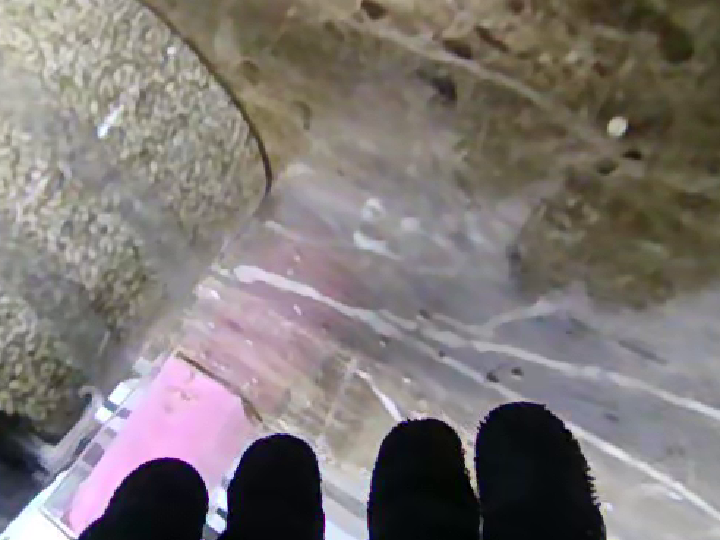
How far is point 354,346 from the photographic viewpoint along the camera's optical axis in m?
0.233

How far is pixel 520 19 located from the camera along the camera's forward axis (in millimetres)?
102

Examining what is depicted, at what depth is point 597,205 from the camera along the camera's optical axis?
0.124 m

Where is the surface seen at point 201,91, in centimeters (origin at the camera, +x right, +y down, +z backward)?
(-3.0, -3.4, -15.0)

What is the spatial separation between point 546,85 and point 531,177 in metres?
0.020

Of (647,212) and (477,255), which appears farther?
(477,255)

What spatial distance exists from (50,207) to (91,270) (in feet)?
0.044

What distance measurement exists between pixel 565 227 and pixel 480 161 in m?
0.017

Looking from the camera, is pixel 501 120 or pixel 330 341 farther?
pixel 330 341

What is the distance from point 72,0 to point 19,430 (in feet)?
0.263

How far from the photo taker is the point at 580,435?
195 mm

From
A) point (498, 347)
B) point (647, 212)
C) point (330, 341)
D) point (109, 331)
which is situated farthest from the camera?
point (330, 341)

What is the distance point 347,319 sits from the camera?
0.220 metres

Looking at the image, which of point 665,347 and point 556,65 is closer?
point 556,65

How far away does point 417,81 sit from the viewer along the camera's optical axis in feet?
0.399

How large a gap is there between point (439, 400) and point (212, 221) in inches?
3.84

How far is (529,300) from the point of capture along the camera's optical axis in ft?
0.513

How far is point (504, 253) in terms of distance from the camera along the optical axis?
0.488ft

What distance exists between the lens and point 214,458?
40.8 cm

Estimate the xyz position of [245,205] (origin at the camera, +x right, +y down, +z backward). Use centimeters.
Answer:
(-2.5, -1.4, -17.0)

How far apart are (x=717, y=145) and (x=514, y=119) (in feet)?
0.084

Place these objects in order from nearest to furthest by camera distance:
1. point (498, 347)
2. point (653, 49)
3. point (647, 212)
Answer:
point (653, 49) < point (647, 212) < point (498, 347)

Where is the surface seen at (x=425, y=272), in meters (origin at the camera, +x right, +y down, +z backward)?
(0.013, 0.000, -0.171)
